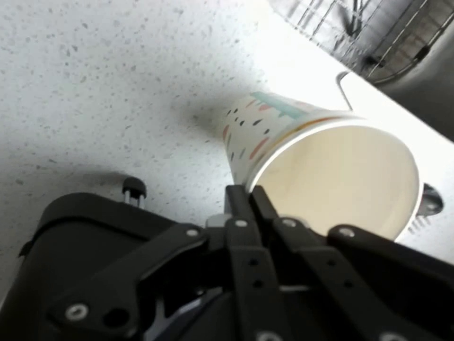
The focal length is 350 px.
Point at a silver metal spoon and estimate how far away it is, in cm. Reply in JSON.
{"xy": [430, 201], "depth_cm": 30.8}
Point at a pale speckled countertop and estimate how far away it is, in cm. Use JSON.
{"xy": [88, 95], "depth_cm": 25.9}
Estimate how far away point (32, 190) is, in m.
0.289
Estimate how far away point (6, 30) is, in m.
0.235
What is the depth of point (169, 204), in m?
0.310
